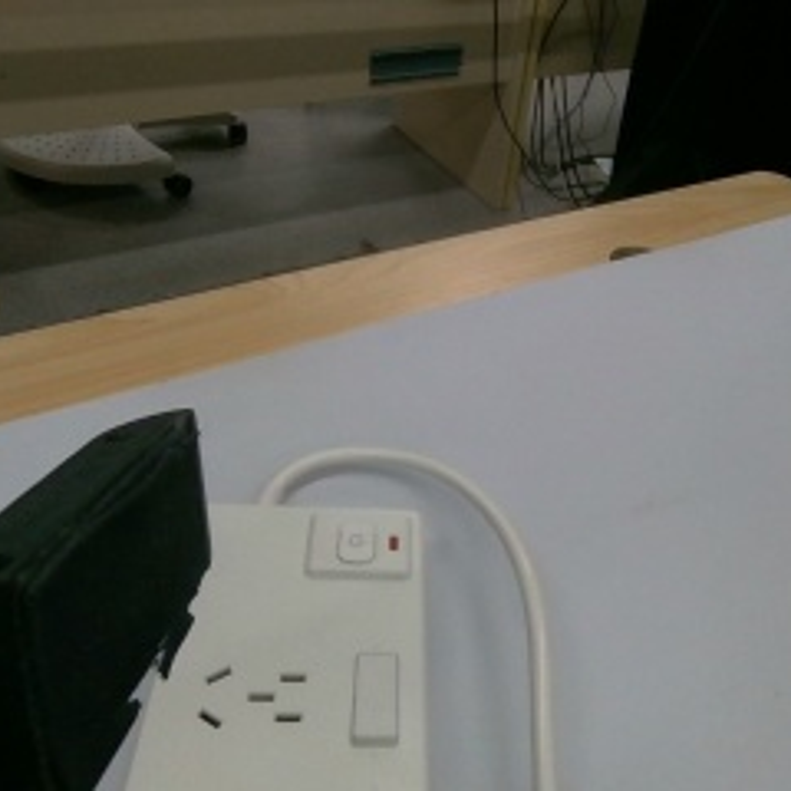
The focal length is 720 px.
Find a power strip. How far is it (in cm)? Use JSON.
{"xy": [288, 703], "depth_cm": 22.1}
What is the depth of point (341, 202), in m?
1.774
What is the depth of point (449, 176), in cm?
192.9
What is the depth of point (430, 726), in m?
0.245
